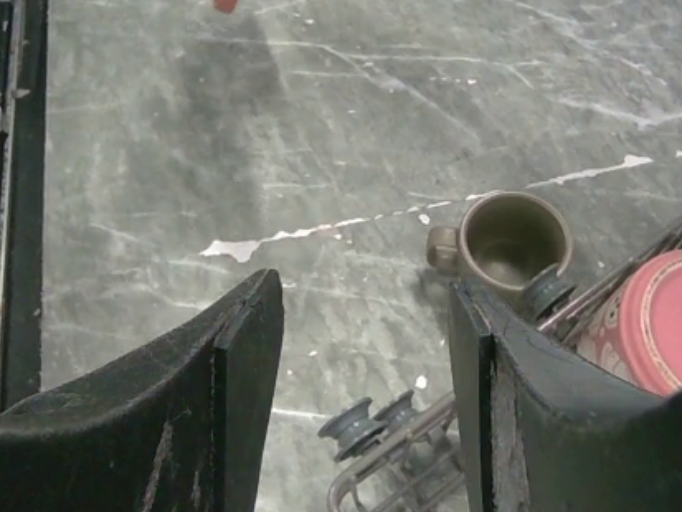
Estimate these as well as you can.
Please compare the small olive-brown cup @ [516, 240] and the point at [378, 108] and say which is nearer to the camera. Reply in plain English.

In this photo, of the small olive-brown cup @ [516, 240] and the point at [378, 108], the one closer to the camera is the small olive-brown cup @ [516, 240].

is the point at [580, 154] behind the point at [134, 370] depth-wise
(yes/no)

Yes

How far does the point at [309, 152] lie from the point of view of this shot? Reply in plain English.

In camera coordinates, the point at [309, 152] has a depth of 18.5 in.

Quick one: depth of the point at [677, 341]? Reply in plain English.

The depth at the point at [677, 341] is 10.6 in.

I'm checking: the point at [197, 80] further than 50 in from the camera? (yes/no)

No

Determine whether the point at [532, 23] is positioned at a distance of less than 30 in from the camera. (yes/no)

Yes

